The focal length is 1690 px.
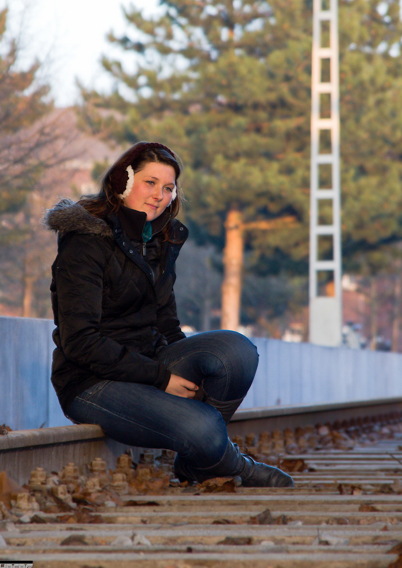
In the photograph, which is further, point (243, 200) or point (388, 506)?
point (243, 200)

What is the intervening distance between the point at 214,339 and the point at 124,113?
51717 mm

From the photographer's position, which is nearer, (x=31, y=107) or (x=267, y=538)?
(x=267, y=538)

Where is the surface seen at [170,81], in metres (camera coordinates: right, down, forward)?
(-1.07, -7.22, 60.17)

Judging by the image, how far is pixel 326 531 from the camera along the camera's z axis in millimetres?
5034

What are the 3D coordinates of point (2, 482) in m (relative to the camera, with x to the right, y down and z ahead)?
(-0.69, 0.69, 5.87)

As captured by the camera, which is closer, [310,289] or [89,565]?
[89,565]

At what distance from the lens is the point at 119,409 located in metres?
7.01

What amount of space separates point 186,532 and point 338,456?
5.90 m

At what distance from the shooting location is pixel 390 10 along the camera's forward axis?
62594 millimetres

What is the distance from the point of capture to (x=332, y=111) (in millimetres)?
38282

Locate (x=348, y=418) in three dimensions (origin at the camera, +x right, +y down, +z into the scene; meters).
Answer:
(1.61, 1.47, 18.44)

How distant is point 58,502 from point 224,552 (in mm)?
1641

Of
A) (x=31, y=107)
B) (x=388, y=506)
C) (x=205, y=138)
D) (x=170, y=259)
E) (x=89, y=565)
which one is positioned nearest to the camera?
(x=89, y=565)

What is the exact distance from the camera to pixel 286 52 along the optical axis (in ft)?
184

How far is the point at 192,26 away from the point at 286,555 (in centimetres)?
5911

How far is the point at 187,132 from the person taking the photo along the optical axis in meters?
59.8

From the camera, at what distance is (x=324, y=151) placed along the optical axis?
188 ft

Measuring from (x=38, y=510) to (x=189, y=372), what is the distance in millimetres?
1773

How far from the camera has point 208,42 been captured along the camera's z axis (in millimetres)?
62234

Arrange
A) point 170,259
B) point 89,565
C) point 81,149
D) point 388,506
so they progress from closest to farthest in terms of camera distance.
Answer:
1. point 89,565
2. point 388,506
3. point 170,259
4. point 81,149

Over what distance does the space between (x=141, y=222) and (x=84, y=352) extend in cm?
84

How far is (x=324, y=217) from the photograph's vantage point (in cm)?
5548
